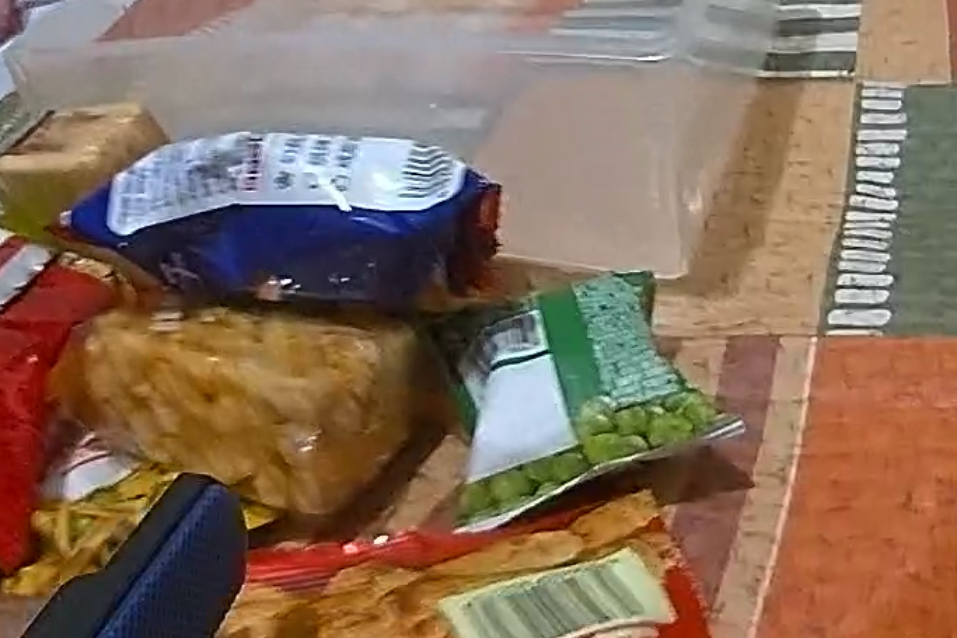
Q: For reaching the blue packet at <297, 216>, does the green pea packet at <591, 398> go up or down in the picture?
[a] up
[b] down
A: a
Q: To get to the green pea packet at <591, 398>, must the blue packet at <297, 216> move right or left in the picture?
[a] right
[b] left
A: a
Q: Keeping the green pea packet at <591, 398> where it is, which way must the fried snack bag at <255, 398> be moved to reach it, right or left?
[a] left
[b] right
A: b
